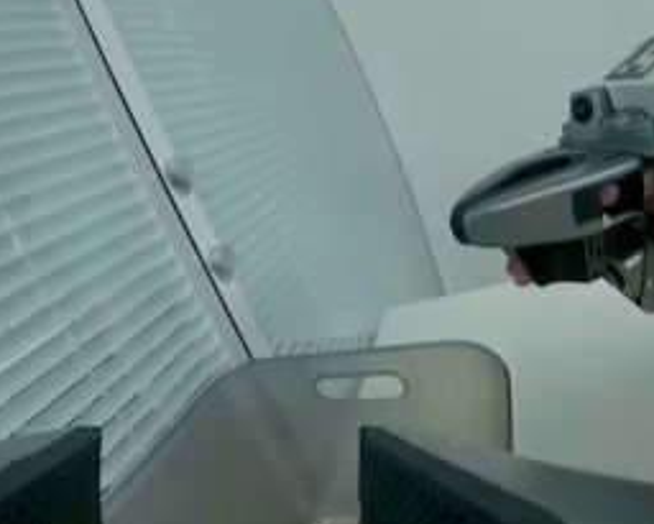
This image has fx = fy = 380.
Distance between pixel 438,389 and pixel 412,195 please
Answer in inches. 47.0
Check if pixel 412,195 is closer to camera than pixel 570,438. Reply YES or NO. NO
Pixel 438,389 and pixel 195,251: which is further from the camera? pixel 195,251
is pixel 172,72 closer than 10 inches to the camera
Reply YES or NO. NO
From where the camera is, is pixel 261,106 the more distant one compared to pixel 123,407? Reply YES or NO. YES
